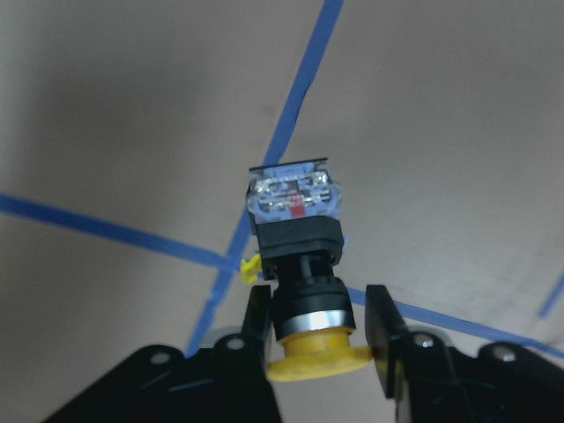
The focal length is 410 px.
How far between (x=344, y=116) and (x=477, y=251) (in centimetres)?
13.8

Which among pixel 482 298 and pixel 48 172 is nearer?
pixel 48 172

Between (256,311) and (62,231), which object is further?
(62,231)

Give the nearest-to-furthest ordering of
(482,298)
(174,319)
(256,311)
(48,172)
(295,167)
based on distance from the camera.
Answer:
(256,311) < (295,167) < (48,172) < (174,319) < (482,298)

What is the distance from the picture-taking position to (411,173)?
0.24 m

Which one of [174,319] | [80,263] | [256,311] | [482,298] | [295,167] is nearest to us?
[256,311]

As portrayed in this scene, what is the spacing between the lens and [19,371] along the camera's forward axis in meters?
0.24

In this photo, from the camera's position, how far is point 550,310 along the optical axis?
31.7 cm

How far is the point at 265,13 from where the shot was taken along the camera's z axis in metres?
0.19

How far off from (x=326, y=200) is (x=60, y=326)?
0.584ft

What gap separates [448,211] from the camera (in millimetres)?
257

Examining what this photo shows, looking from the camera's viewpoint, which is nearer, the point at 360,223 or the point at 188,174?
the point at 188,174

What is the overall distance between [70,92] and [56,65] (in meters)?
0.01

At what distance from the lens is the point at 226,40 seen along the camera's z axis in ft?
0.63

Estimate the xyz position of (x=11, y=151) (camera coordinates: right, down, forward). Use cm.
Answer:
(-12.7, -2.9, 19.1)

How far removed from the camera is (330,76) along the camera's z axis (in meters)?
0.21

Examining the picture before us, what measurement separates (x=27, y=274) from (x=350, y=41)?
0.676 ft

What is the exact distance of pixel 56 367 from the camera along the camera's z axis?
24.1cm

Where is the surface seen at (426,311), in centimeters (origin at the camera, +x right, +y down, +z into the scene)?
(10.0, 6.9, 28.7)

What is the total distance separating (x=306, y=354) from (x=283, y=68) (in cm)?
13.7

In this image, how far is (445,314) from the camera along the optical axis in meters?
0.29

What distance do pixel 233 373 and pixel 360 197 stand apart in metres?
0.16

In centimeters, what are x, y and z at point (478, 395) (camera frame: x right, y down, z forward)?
(4.6, 4.3, 9.6)
